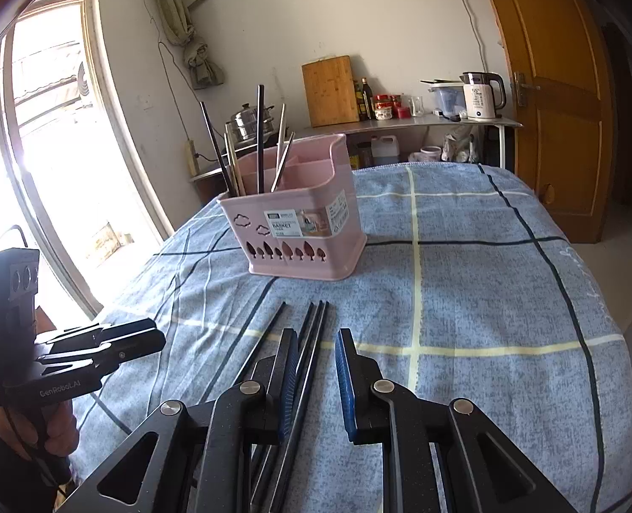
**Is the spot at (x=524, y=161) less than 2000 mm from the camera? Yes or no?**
yes

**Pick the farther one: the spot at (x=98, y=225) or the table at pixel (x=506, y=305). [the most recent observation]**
spot at (x=98, y=225)

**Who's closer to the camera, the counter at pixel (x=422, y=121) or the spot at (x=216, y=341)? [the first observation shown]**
spot at (x=216, y=341)

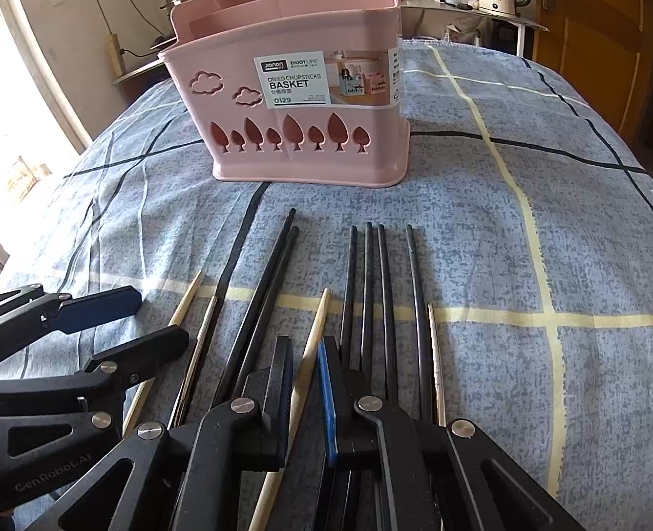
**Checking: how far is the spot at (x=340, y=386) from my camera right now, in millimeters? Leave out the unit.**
86

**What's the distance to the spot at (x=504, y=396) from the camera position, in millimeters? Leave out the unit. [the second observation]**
100

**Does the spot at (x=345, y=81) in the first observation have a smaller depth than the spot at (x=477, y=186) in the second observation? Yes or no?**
no

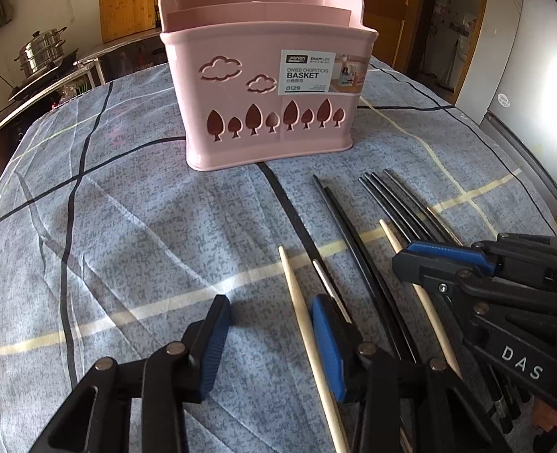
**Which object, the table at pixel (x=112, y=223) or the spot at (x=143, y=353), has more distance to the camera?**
table at pixel (x=112, y=223)

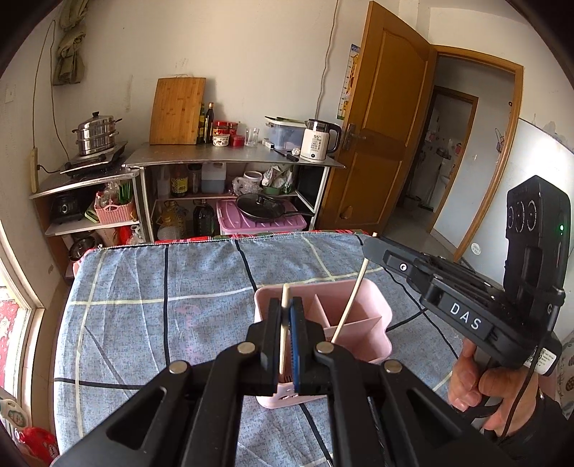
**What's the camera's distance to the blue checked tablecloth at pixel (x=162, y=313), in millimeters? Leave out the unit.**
309

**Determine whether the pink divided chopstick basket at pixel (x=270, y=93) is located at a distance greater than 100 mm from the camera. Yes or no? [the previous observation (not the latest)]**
yes

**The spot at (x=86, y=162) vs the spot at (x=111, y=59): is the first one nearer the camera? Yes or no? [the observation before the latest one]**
yes

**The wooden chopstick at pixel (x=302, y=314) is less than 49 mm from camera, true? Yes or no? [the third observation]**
no

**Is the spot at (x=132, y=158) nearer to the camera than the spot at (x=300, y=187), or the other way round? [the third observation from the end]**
spot at (x=300, y=187)

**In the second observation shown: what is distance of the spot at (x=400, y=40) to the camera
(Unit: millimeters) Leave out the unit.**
121

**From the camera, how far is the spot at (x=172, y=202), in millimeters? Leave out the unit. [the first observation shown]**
1343

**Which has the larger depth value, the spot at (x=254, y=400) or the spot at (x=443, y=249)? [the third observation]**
spot at (x=443, y=249)

